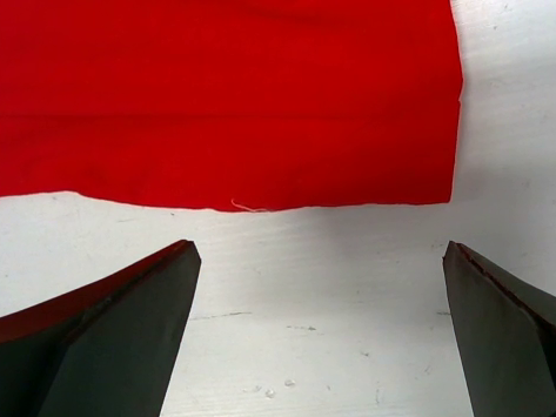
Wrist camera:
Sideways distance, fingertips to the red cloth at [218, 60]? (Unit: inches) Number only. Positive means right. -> -1.9
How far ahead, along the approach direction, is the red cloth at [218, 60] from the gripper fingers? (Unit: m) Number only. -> 0.091
